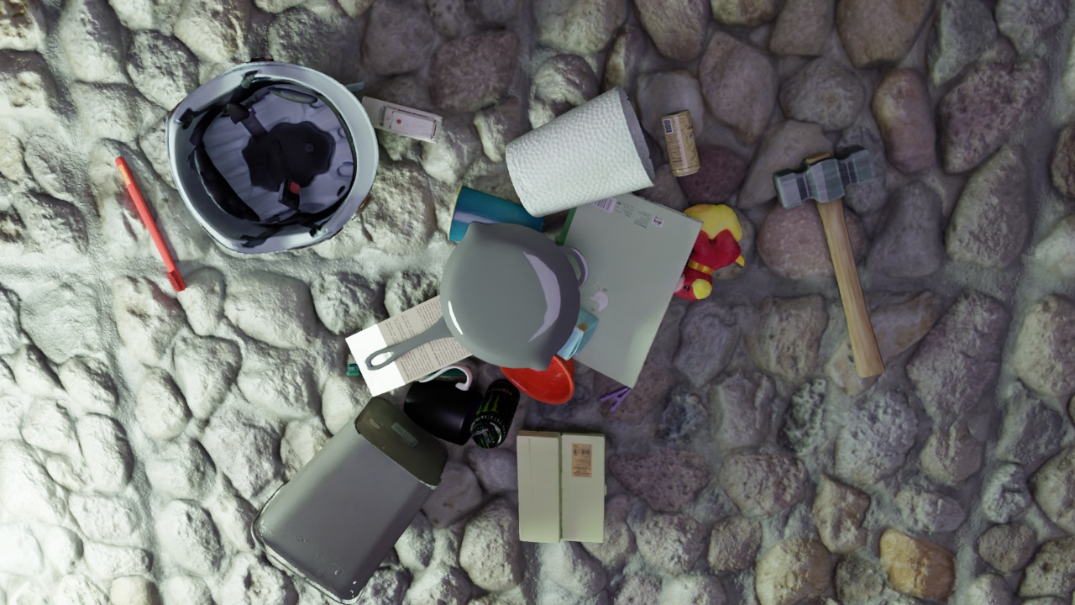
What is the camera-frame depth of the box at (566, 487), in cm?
117.2
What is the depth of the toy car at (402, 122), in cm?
104.2
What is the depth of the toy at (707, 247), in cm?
104.6
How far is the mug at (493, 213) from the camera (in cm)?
105.7
